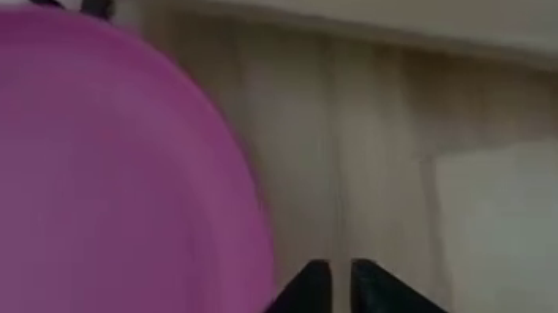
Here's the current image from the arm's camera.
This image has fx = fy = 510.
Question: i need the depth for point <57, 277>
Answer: 16.7 centimeters.

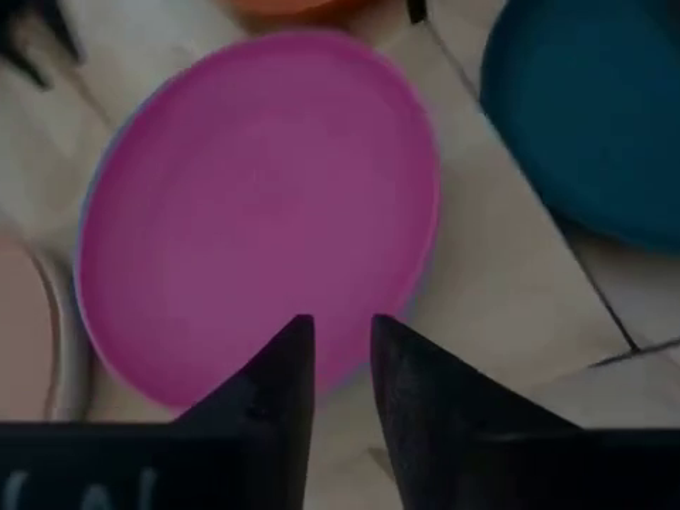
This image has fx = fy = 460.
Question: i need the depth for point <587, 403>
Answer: 22.0 centimeters.

